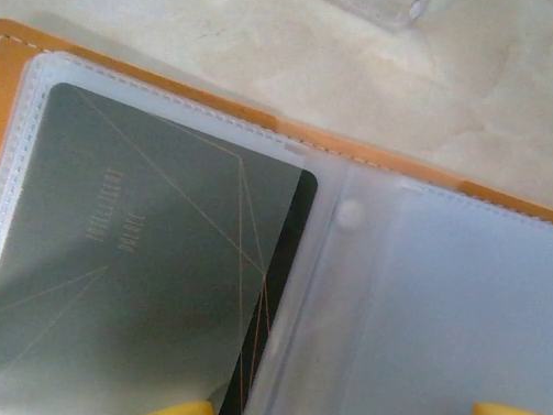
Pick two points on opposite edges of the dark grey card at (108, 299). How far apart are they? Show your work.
Actual size ~ 5.0 cm
Opposite edges: (0, 262), (241, 346)
Apparent size = sqrt((241 - 0)**2 + (346 - 262)**2) = 255 px
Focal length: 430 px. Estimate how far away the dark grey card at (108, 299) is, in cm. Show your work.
Distance = focal length * actual size / apparent size = 430 * 5.0 / 255 = 8.4 cm
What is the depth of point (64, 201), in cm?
8.5
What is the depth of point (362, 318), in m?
0.098
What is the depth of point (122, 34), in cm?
9.5
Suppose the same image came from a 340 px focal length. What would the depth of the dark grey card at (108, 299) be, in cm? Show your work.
Distance = focal length * actual size / apparent size = 340 * 5.0 / 255 = 6.7 cm
